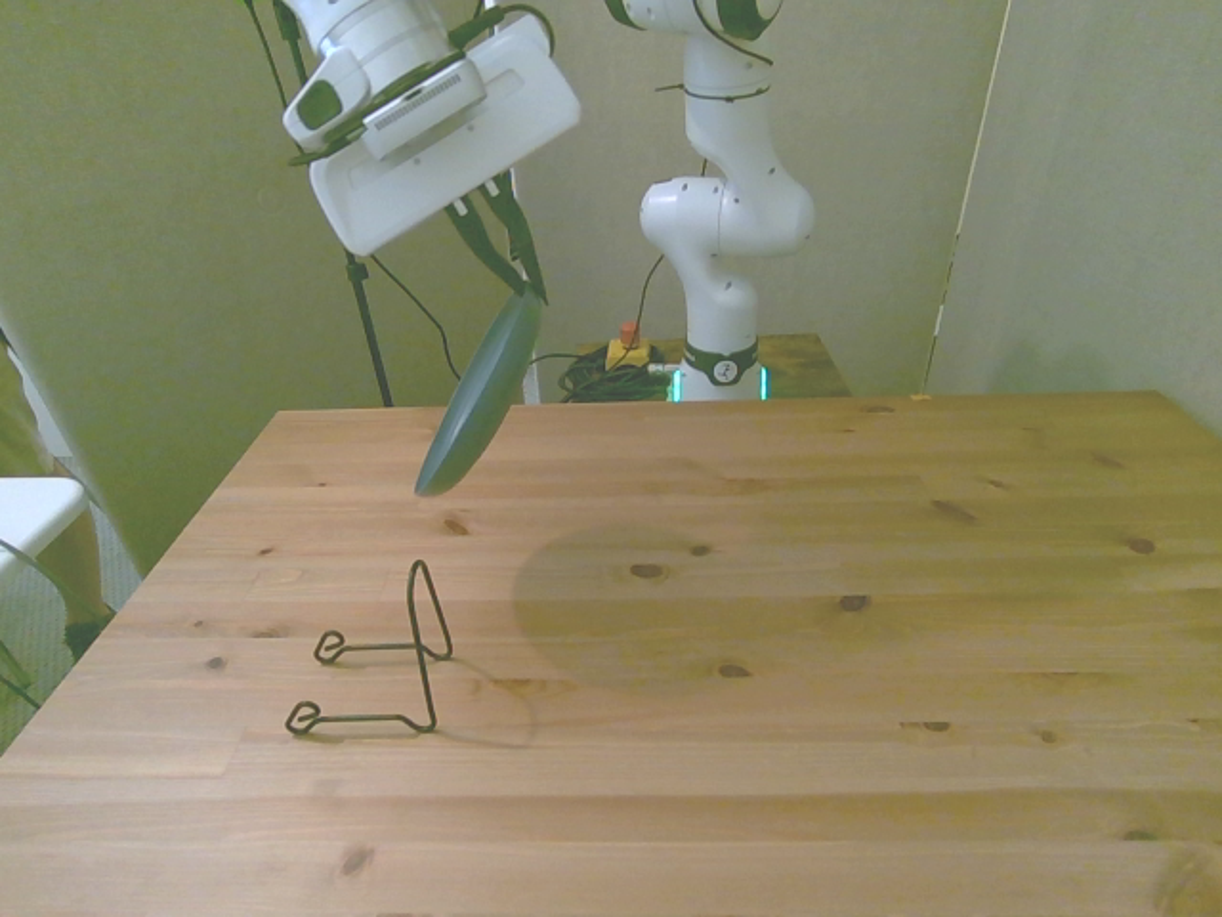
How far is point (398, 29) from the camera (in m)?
0.485
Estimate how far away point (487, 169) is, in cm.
54.2
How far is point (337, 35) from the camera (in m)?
0.484
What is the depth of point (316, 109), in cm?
50.0
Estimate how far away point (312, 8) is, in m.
0.484
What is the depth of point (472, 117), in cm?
52.9
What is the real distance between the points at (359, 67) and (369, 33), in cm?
2.2
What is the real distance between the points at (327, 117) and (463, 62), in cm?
10.0
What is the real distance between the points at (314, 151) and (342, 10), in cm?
9.0
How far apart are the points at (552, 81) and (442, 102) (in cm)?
7.9
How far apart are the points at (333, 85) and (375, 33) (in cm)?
4.4
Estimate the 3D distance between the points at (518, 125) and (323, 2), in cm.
14.1
